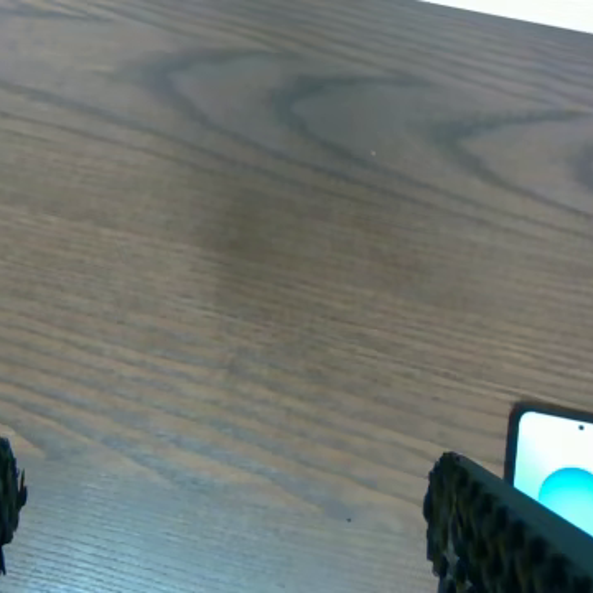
In this image, is the phone less than 600 millimeters from the tips of the fingers? Yes or no?
Answer:
yes
